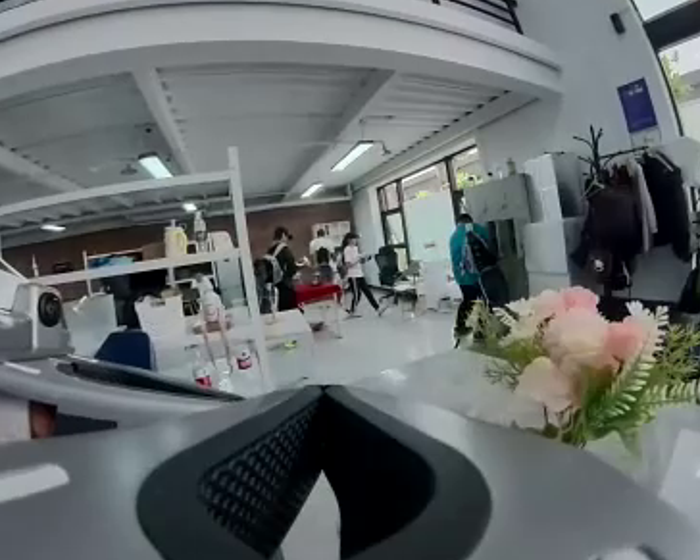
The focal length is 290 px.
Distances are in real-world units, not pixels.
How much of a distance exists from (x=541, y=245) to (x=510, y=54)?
1.858 m

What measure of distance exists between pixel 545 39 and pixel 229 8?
3283 mm

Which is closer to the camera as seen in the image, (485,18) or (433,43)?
(433,43)

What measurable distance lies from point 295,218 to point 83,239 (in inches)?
147.61

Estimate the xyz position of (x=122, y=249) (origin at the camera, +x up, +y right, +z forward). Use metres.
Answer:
(0.437, -3.851, 4.120)

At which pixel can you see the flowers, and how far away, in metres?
(585, 349), 0.194 metres

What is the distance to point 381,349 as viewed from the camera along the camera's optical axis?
3.564 m

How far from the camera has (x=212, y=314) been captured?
144.1 centimetres

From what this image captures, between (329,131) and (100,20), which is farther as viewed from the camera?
(329,131)

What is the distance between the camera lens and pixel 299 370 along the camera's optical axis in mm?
3053

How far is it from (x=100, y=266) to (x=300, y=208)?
3797 mm

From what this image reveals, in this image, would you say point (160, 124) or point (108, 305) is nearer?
point (108, 305)

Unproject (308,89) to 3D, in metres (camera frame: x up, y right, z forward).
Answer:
(1.805, -0.378, 2.408)

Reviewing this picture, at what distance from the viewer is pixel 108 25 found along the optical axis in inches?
37.05

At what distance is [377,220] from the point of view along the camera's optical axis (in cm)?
505.3

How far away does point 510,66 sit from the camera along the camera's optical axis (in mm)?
2078

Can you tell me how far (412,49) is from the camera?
168.1 centimetres

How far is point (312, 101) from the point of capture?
263.8 cm
